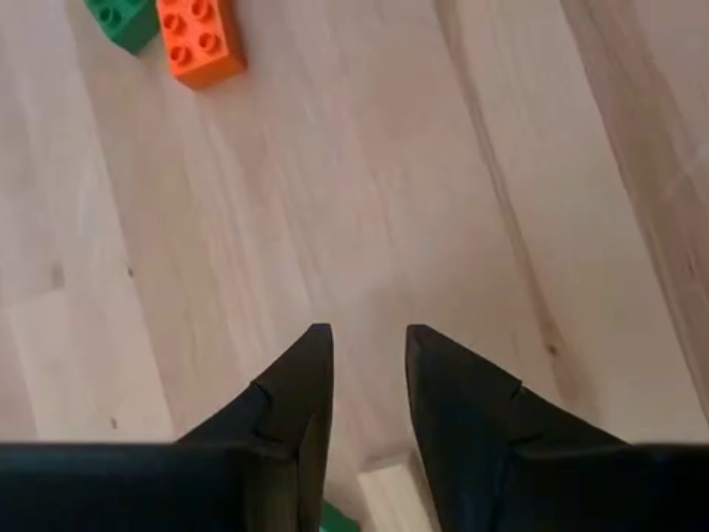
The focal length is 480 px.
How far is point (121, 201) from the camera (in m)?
0.260
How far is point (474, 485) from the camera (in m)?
0.067
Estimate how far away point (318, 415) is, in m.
0.081
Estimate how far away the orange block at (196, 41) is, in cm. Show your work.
Real span ≈ 3.5 cm
Edge pixels: (166, 47), (238, 33)
Span in pixels = √((238 - 166)² + (47 - 33)²) = 73 px
Distance from the camera = focal length × real span / span in pixels = 480 × 3.5 / 73 = 23.0 cm
